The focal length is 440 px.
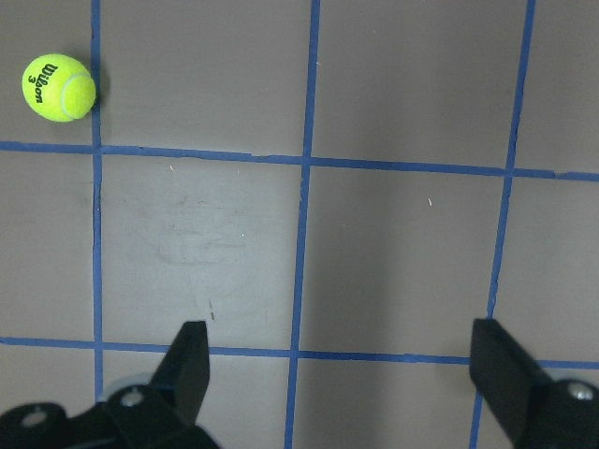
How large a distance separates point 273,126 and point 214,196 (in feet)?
0.344

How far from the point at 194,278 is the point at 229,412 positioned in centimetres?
17.6

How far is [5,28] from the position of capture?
46.8cm

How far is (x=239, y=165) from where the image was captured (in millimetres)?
499

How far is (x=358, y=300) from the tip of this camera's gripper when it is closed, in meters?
0.376

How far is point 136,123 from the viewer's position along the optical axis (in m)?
0.488

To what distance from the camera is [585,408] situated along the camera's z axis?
0.092 metres

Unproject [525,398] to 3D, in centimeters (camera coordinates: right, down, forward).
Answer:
(5.4, 4.3, 10.8)

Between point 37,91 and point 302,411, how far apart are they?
0.460 meters

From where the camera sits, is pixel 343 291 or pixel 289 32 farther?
pixel 343 291

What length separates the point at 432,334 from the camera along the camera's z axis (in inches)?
21.15

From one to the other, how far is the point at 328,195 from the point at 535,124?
0.253m

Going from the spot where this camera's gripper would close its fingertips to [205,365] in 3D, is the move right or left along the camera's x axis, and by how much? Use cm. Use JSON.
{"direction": "left", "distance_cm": 4.4}

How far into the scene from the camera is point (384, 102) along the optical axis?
495mm

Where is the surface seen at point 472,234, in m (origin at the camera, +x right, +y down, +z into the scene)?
(0.196, 0.014, 0.520)

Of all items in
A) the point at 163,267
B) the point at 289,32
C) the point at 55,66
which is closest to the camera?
the point at 55,66

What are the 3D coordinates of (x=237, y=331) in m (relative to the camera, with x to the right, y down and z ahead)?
(-0.084, 0.131, 0.528)

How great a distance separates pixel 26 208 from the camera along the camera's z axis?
49.8 centimetres

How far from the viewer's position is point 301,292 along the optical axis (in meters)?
0.524

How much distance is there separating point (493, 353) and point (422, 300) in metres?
0.417

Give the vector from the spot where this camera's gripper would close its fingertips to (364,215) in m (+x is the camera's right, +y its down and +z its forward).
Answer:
(0.056, -0.047, 0.354)

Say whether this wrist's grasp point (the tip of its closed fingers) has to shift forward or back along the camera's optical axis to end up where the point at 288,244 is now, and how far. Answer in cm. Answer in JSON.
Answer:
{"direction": "forward", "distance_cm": 35.6}

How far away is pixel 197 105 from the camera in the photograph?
1.601ft

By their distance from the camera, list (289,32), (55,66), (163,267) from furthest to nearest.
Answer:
1. (163,267)
2. (289,32)
3. (55,66)

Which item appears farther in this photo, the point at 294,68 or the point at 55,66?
the point at 294,68

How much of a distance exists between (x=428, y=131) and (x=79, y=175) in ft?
1.313

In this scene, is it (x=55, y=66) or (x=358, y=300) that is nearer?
(x=55, y=66)
